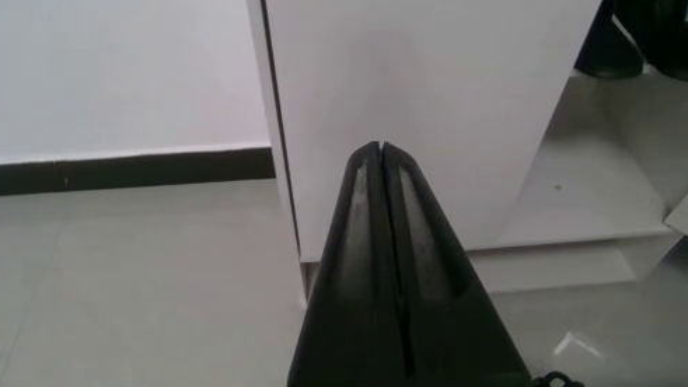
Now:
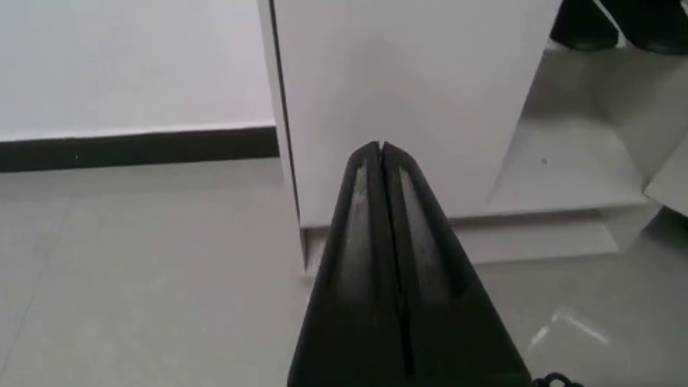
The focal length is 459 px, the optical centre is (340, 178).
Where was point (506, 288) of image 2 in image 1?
[517, 320]
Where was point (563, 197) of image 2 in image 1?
[580, 227]
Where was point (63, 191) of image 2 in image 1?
[52, 216]
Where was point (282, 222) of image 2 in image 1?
[279, 247]
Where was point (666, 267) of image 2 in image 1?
[685, 296]
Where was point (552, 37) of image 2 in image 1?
[578, 60]
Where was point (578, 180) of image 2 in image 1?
[594, 208]
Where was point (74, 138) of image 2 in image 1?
[63, 160]
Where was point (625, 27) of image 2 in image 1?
[649, 53]
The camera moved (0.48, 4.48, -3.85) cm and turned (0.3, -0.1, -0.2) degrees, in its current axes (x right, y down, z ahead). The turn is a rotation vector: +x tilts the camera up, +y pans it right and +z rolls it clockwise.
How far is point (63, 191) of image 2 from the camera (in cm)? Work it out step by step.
Match in image 1: (52, 216)
Lens distortion: small
With the camera's turn undone = (52, 216) rotated by (-0.3, 0.1, 0.2) degrees = (53, 217)
Disparity in y = 217 − 191 = 26 px
Pixels from centre = 217 − 178 = 39 px
Depth = (focal length × move down − pixels from centre × move ahead) ÷ disparity = (459 × 4.48 − 39 × (-3.85)) ÷ 26 = (2056.32 − (-150.15)) ÷ 26 = 2206.47 ÷ 26 = 84.9 cm
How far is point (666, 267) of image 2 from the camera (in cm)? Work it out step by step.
Match in image 1: (685, 296)
Lens distortion: small
With the camera's turn undone = (685, 296) rotated by (-0.3, 0.1, 0.2) degrees = (686, 300)
Disparity in y = 300 − 267 = 33 px
Pixels from centre = 300 − 178 = 122 px
Depth = (focal length × move down − pixels from centre × move ahead) ÷ disparity = (459 × 4.48 − 122 × (-3.85)) ÷ 33 = (2056.32 − (-469.7)) ÷ 33 = 2526.02 ÷ 33 = 76.5 cm
